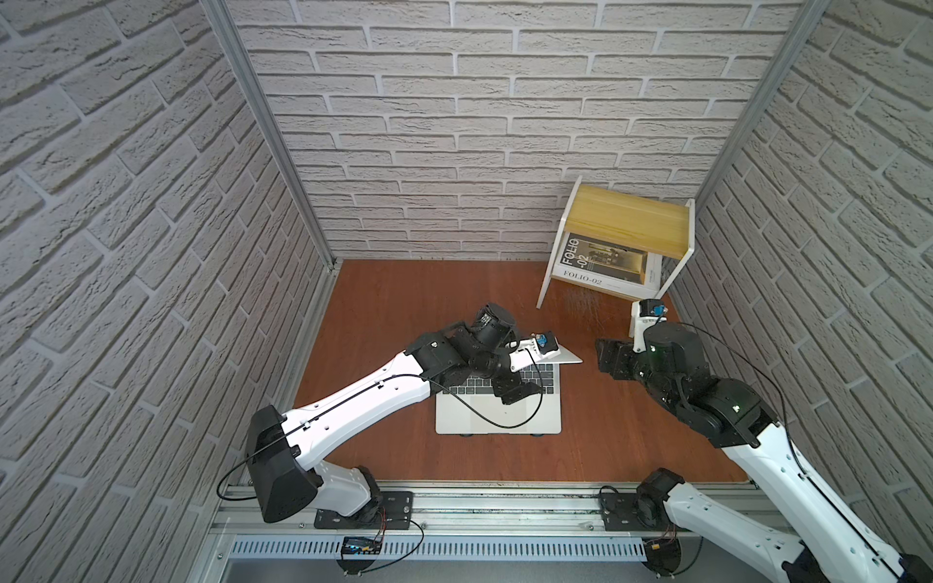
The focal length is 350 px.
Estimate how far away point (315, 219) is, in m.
1.11
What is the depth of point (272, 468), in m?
0.39
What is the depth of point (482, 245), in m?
1.22
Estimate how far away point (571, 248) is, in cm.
98.8
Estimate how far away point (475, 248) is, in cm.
122.4
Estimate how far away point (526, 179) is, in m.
1.02
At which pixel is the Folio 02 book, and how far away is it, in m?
(585, 258), 0.962 m
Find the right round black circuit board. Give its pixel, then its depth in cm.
(661, 553), 72.6 cm
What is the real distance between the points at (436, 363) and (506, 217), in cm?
73.3
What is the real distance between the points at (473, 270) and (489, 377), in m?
0.65
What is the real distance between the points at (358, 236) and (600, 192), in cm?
77.6
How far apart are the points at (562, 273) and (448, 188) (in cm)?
41.9
